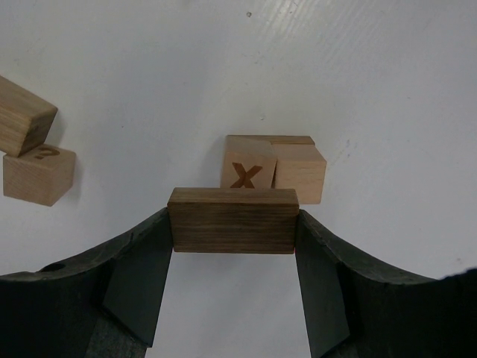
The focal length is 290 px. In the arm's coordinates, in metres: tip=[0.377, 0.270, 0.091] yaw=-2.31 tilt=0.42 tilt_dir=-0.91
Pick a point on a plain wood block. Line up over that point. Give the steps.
Plain wood block: pixel (212, 220)
Where the gripper would land: (233, 213)
Error right in the picture ≈ -0.011 m
Error up in the picture ≈ 0.006 m (measured in the arm's xy plane; from this camera angle, the point appears below the landing spot)
Picture right, in the arm's axes = (cos(yaw), sin(yaw)) = (cos(-2.31), sin(-2.31)) = (-0.674, -0.739)
Picture up, in the arm's axes = (-sin(yaw), cos(yaw)) = (0.739, -0.674)
Move = error right × picture right + error up × picture up = -0.011 × (-0.674, -0.739) + 0.006 × (0.739, -0.674) = (0.012, 0.004) m
Goal = tip + move = (0.377, 0.270) + (0.012, 0.004) = (0.389, 0.274) m
Length of the move = √(0.012² + 0.004²) = 0.013 m
Lined up before moving (within 0.02 m)? 0.013 < 0.02, so yes
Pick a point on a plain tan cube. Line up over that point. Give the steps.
Plain tan cube: pixel (300, 171)
Where the gripper would land: (233, 213)
Error right in the picture ≈ 0.040 m
Error up in the picture ≈ 0.009 m
Picture right, in the arm's axes = (cos(yaw), sin(yaw)) = (cos(-2.31), sin(-2.31)) = (-0.674, -0.739)
Picture up, in the arm's axes = (-sin(yaw), cos(yaw)) = (0.739, -0.674)
Move = error right × picture right + error up × picture up = 0.040 × (-0.674, -0.739) + 0.009 × (0.739, -0.674) = (-0.020, -0.036) m
Goal = tip + move = (0.377, 0.270) + (-0.020, -0.036) = (0.357, 0.234) m
Length of the move = √((-0.020)² + (-0.036)²) = 0.041 m
Lined up before moving (within 0.02 m)? 0.041 ≥ 0.02, so no
